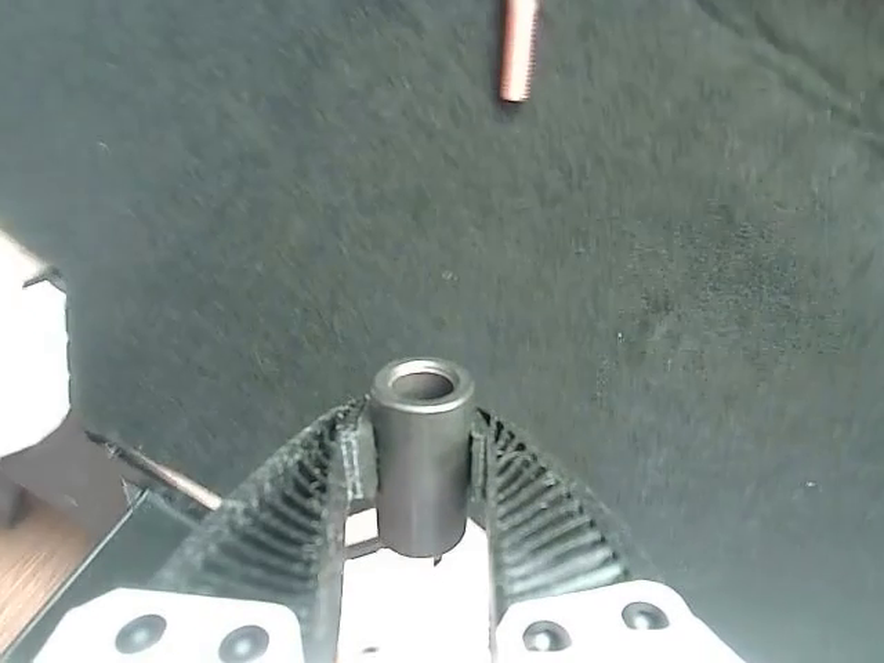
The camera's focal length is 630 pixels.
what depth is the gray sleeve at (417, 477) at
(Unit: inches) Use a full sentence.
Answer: The depth of the gray sleeve at (417, 477) is 4.9 in.
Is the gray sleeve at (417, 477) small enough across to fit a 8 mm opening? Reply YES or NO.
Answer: NO
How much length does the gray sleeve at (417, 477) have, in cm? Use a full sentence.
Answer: Measured end to end, the gray sleeve at (417, 477) is approximately 4.2 cm.
